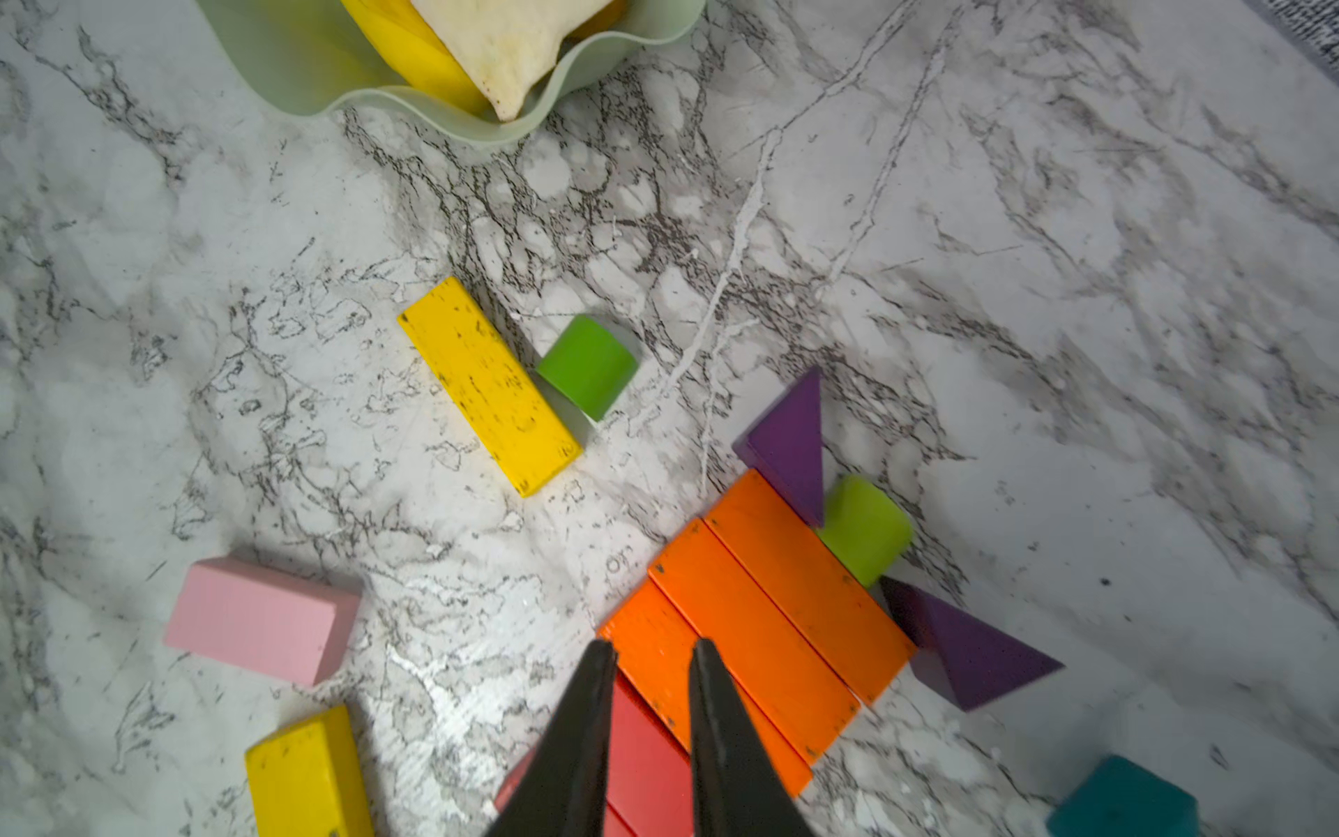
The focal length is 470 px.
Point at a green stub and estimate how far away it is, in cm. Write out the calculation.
Pixel: (588, 364)
Edge pixels: (558, 340), (620, 391)
Span in pixels = √((620 − 558)² + (391 − 340)²) = 80 px
Physical span ≈ 3.3 cm
Depth = focal length × physical span ÷ span in pixels = 470 × 3.3 ÷ 80 = 19.4 cm
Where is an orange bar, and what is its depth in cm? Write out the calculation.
Pixel: (820, 597)
Edge pixels: (782, 611), (839, 561)
Span in pixels = √((839 − 782)² + (611 − 561)²) = 76 px
Physical span ≈ 2.9 cm
Depth = focal length × physical span ÷ span in pixels = 470 × 2.9 ÷ 76 = 17.9 cm
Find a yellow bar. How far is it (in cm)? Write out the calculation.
Pixel: (527, 440)
Edge pixels: (424, 298), (554, 476)
Span in pixels = √((554 − 424)² + (476 − 298)²) = 220 px
Physical span ≈ 8.9 cm
Depth = focal length × physical span ÷ span in pixels = 470 × 8.9 ÷ 220 = 19.0 cm
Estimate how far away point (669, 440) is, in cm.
20.5
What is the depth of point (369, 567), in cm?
19.4
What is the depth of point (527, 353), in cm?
21.0
